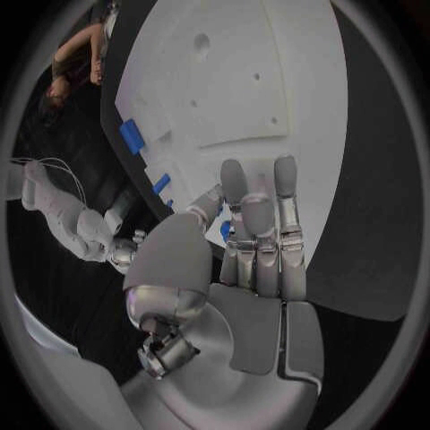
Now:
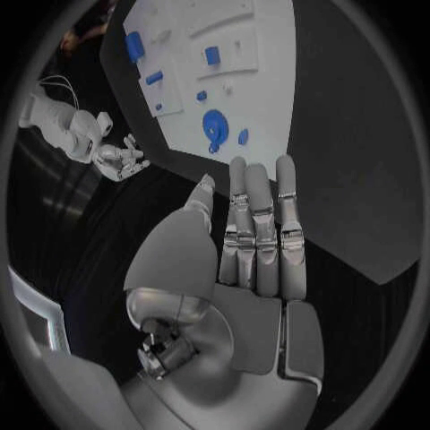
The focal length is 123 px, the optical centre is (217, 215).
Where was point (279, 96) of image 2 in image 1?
[309, 223]
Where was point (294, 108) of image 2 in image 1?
[322, 230]
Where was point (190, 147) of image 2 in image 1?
[207, 236]
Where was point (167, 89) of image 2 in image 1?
[178, 191]
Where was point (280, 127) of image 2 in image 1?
[306, 245]
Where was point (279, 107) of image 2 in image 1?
[308, 231]
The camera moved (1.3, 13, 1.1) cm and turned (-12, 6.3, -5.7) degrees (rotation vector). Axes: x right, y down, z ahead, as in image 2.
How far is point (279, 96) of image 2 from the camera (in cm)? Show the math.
Same point in image 1: (309, 223)
Lens distortion: too large to triangulate
Estimated depth ≈ 13.4 cm
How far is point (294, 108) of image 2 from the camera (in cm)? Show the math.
Same point in image 1: (322, 230)
Lens distortion: too large to triangulate
Estimated depth ≈ 13.7 cm
